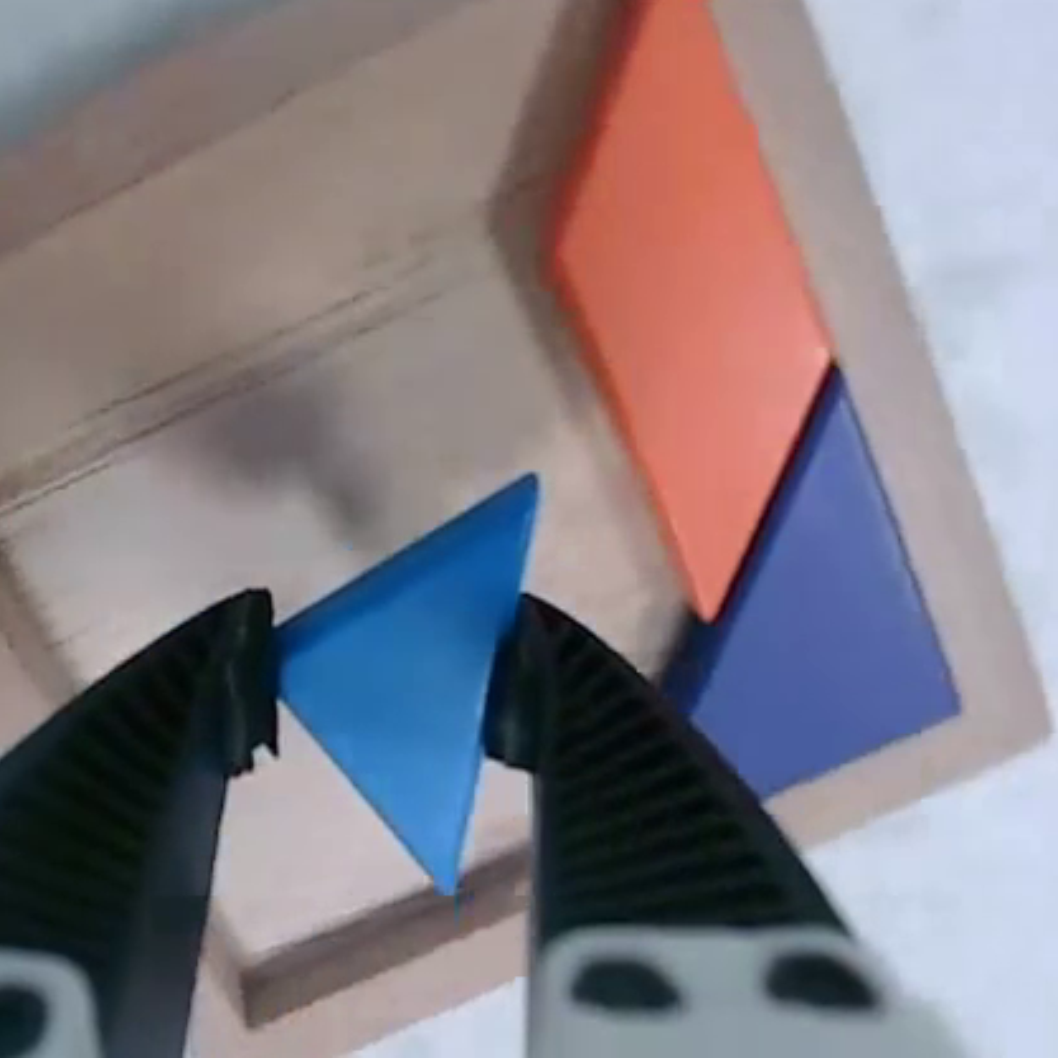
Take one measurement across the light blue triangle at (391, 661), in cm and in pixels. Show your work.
Real span ≈ 2.2 cm
Edge pixels: (281, 638), (489, 683)
Span in pixels = √((489 - 281)² + (683 - 638)²) = 213 px
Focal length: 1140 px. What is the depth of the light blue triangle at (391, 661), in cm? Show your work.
Distance from the camera = focal length · real span / span in pixels = 1140 · 2.2 / 213 = 11.8 cm
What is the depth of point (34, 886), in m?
0.08
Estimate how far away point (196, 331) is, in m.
0.13
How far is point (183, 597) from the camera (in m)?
0.14
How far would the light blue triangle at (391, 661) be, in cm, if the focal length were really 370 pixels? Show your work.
Distance from the camera = focal length · real span / span in pixels = 370 · 2.2 / 213 = 3.8 cm
